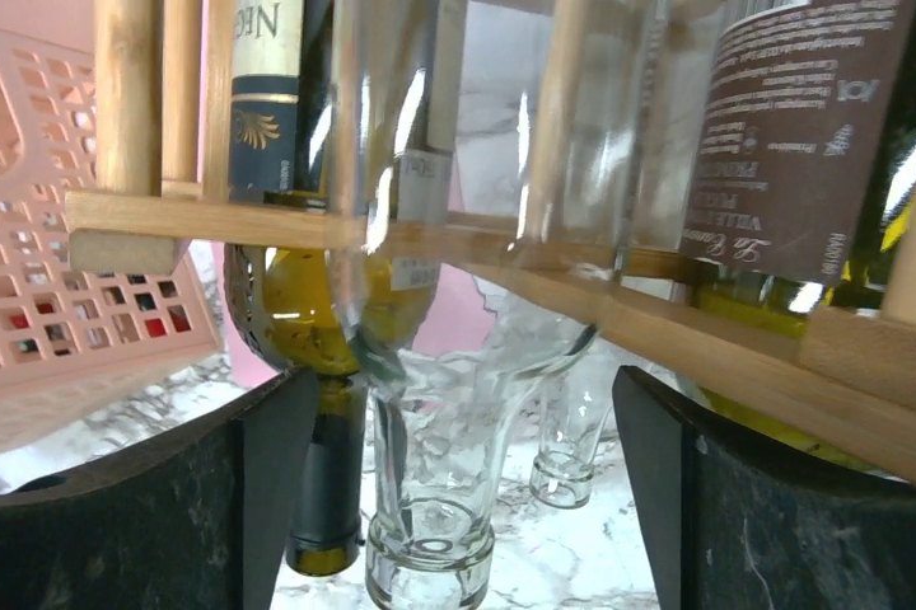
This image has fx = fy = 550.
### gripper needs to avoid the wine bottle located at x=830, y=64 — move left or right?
left

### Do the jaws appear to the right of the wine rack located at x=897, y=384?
no

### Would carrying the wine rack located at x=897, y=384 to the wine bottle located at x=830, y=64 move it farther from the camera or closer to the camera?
farther

